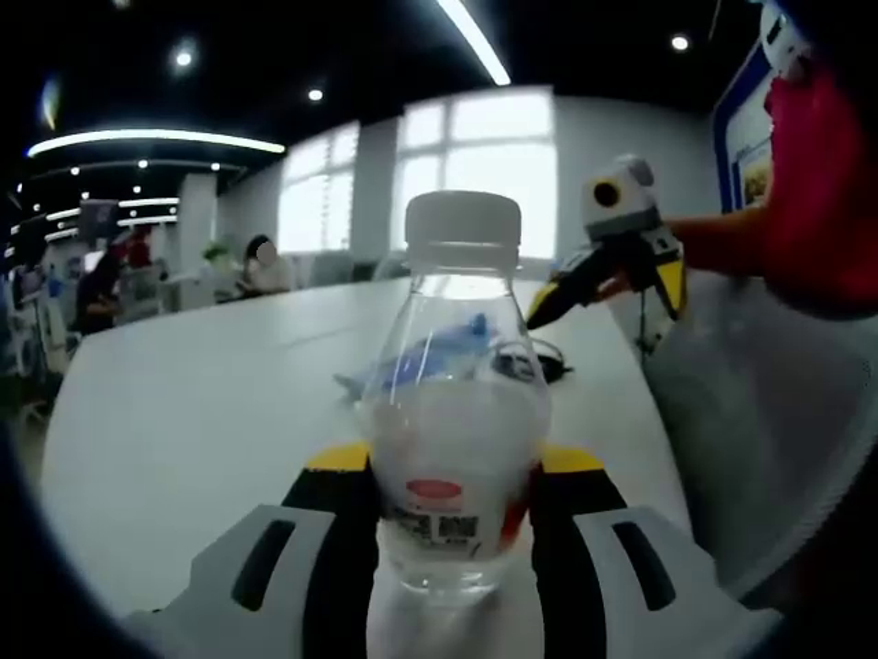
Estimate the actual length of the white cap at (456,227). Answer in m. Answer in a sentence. I make the white cap at (456,227) about 0.032 meters.
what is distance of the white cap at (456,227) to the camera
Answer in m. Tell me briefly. About 0.073 meters.
